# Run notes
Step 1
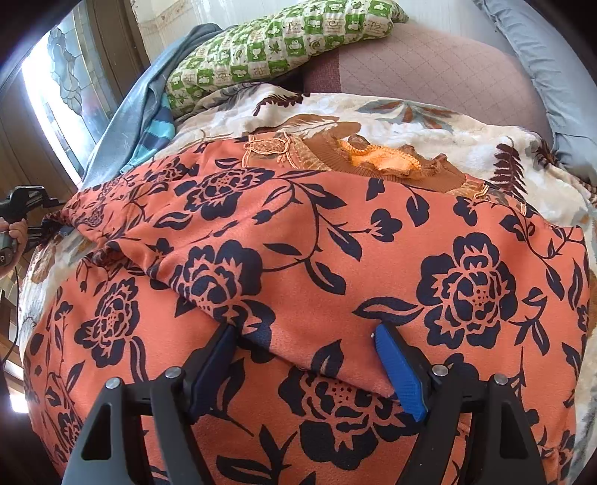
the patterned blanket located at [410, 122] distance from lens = 267 mm
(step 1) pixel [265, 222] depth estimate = 138 mm
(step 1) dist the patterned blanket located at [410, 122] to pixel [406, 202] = 224 mm
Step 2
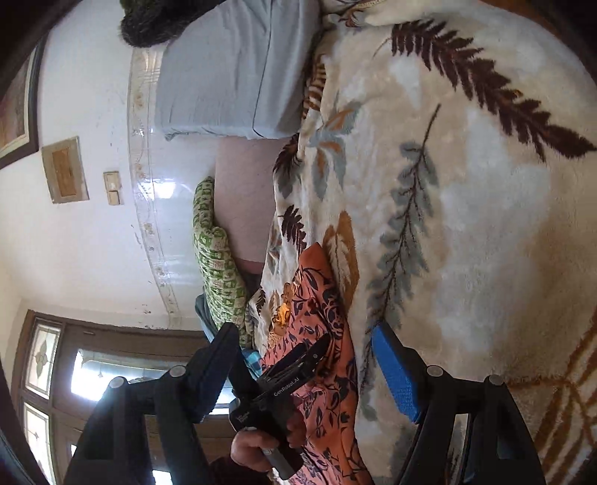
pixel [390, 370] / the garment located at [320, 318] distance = 209 mm
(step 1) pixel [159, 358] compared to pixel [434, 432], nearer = pixel [434, 432]
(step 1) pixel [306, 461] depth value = 70 mm
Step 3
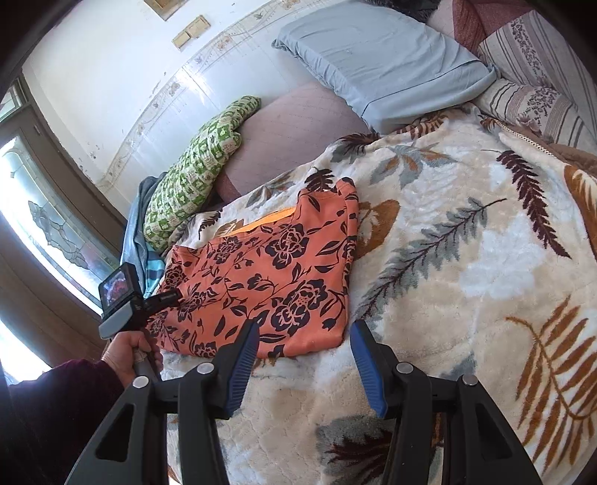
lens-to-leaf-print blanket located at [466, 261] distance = 190 mm
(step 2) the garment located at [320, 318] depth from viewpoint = 293 mm
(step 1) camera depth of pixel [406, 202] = 144 mm
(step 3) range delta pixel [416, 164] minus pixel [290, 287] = 49 mm
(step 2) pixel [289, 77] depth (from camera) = 268 mm
